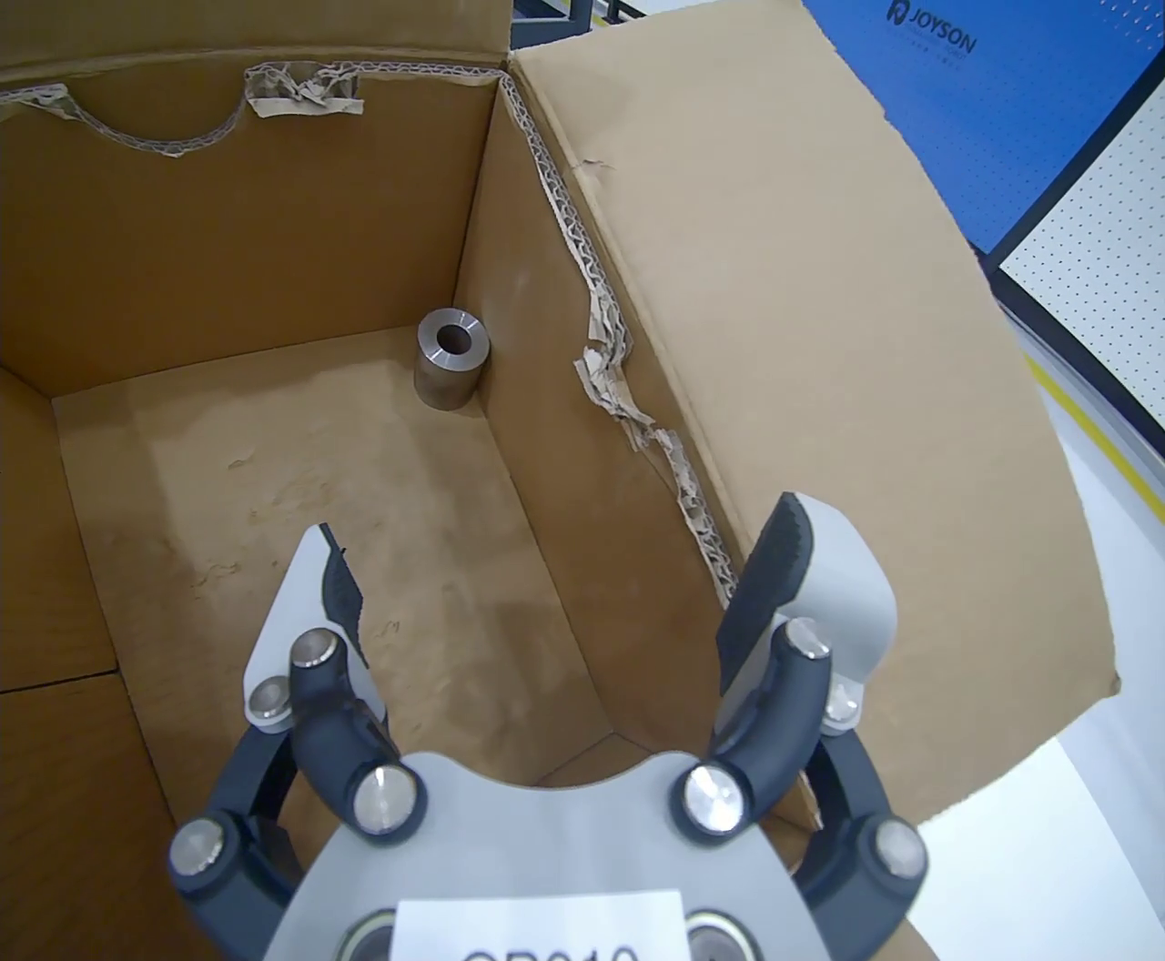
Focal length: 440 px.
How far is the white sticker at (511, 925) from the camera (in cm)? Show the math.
Physical span ≈ 3.5 cm
Edges: (394, 925), (684, 925)
Span in the image = 684 - 394 = 290 px
Distance from the camera = focal length · physical span / span in the image = 440 · 3.5 / 290 = 5.3 cm
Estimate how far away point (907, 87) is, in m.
1.534
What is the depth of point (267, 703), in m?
0.079
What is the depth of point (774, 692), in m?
0.070
